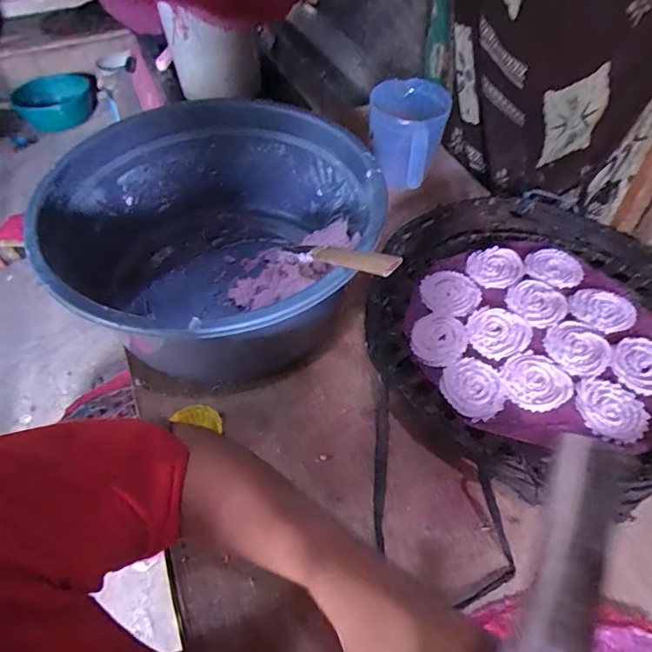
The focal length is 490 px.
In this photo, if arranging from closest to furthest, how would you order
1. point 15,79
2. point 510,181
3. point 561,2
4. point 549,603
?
point 549,603 → point 561,2 → point 510,181 → point 15,79

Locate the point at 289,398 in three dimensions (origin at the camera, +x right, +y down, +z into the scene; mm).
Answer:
(-46, 91, 608)

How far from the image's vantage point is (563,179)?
2.366ft

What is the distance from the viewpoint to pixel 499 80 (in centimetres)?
77.8

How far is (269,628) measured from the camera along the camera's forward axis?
461mm

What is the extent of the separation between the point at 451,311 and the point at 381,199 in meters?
0.174

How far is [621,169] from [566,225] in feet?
0.361

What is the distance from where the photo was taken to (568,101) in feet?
2.213

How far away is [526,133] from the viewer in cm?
76.4

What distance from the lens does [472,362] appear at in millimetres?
583

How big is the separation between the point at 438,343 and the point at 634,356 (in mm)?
231

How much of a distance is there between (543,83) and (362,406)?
53.8cm

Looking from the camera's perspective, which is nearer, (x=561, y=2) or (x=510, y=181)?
(x=561, y=2)

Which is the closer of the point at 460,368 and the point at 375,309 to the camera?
the point at 460,368

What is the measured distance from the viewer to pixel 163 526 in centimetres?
31.1

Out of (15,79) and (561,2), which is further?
(15,79)

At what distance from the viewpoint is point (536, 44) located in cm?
70.7

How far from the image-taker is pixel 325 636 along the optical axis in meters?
0.457

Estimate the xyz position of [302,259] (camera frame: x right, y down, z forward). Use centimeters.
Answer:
(-2.8, -7.8, 57.5)

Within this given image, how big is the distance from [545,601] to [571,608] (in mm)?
12

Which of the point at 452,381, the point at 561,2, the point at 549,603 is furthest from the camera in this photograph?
the point at 561,2

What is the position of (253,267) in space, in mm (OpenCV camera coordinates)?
(-110, -89, 741)

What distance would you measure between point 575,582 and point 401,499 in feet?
1.121
